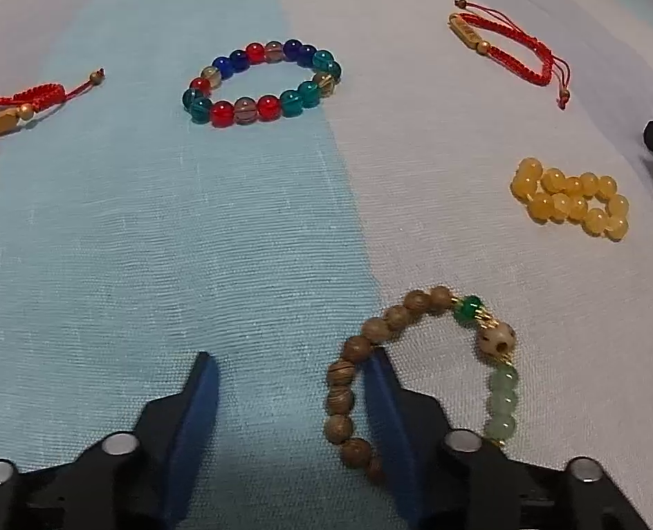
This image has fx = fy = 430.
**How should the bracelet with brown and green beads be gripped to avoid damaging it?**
Gently, with light pressure.

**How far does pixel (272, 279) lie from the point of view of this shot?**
5.1 inches.

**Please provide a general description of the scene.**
Several bracelets, some beaded and some made of red cord, are spread out on a fabric surface with pale blue and whitish areas. The dark jaws of a gripper extend into the view from the bottom edge, near a bracelet of brown and green beads.

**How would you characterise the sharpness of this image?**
Somewhat soft, with limited fine detail.

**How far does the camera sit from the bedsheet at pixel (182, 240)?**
5.3 inches from the camera.

